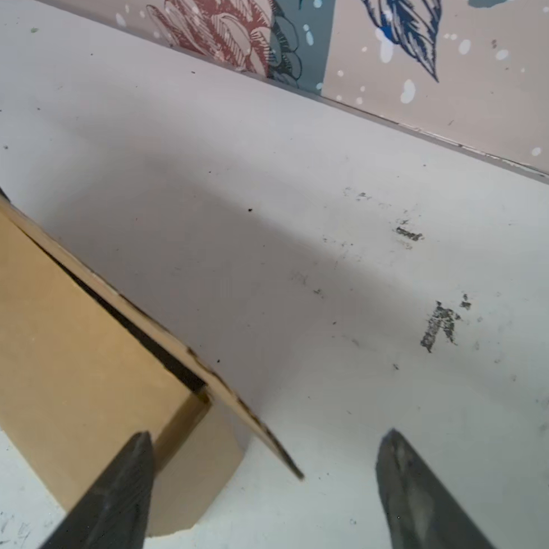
The side-to-side move that centers the gripper on the plain brown cardboard box at (64, 373) is 7.2 centimetres to the left.
Counting only the direction the gripper points, the plain brown cardboard box at (64, 373) is ahead of the jaw tips by 4.1 centimetres.
